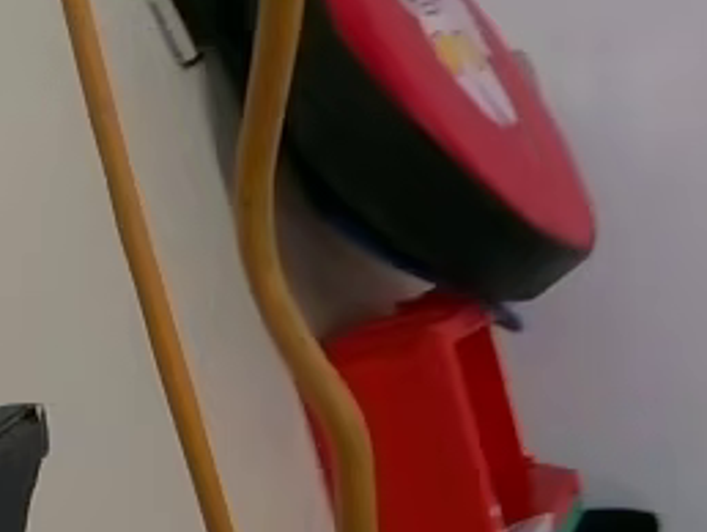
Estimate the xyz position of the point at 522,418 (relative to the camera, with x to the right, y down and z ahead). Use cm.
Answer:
(10.2, 9.3, 66.1)

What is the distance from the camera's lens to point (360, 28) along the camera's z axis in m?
0.408

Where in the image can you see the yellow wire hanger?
(253, 228)

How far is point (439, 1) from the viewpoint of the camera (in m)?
0.506

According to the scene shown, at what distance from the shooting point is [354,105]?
41.1 centimetres

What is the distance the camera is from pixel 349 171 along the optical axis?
0.422 meters

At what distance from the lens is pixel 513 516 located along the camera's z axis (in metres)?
0.559

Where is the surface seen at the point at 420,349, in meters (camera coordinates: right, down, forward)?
(0.028, 0.036, 0.457)

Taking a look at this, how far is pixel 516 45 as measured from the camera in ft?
2.104

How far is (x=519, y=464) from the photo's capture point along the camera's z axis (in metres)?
0.603

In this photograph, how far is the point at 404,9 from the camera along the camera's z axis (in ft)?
1.473
